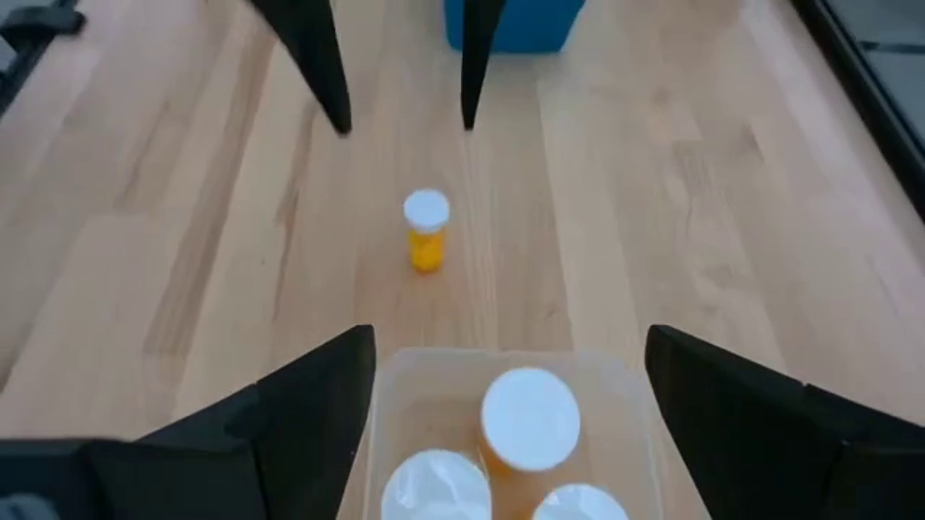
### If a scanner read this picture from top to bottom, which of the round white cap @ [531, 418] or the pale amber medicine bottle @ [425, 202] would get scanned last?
The round white cap

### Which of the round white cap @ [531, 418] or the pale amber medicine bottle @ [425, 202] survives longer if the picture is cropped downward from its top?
The round white cap

